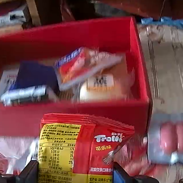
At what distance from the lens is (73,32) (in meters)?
0.363

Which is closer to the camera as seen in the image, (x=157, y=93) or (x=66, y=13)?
(x=157, y=93)

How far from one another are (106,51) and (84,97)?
5.85 inches

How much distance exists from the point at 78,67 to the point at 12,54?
0.184 m

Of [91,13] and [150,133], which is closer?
[150,133]

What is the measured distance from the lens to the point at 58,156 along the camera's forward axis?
13.0 centimetres

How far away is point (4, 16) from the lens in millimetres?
465

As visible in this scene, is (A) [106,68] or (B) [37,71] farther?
(B) [37,71]

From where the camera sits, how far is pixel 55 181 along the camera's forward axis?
12.3 cm

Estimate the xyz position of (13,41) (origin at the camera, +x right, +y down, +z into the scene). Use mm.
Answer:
(-145, -98, 377)

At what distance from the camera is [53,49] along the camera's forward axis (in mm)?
386

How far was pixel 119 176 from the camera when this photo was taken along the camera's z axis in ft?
0.352

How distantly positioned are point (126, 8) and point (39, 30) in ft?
0.720

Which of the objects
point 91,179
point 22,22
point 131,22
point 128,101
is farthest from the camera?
point 22,22

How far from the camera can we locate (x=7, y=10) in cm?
47.3

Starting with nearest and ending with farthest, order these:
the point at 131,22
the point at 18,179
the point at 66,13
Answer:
the point at 18,179, the point at 131,22, the point at 66,13

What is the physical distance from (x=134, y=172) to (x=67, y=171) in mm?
135

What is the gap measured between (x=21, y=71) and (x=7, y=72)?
63mm

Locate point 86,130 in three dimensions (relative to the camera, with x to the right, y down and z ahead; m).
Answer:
(-0.003, 0.026, 0.140)

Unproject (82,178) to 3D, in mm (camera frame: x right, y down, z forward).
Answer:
(-5, 53, 122)

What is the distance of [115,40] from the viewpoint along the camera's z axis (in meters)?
0.369

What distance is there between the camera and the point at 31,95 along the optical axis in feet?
0.762

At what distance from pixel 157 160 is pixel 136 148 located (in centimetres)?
3.3
